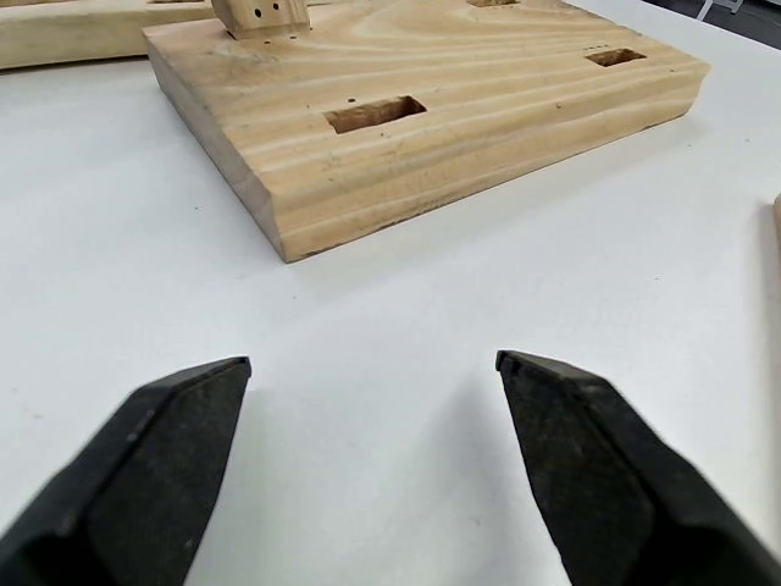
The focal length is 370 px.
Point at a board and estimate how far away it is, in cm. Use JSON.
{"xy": [350, 125], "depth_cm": 15.1}
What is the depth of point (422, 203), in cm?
15.9
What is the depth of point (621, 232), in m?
0.17
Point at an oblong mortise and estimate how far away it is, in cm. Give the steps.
Position in the image: (386, 110)
Edges: (331, 123), (421, 103)
Apparent size = sqrt((421 - 331)^2 + (123 - 103)^2) = 92 px
True size: about 4.0 cm
Depth = focal length * true size / apparent size = 370 * 4.0 / 92 = 16.1 cm
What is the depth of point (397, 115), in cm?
16.0
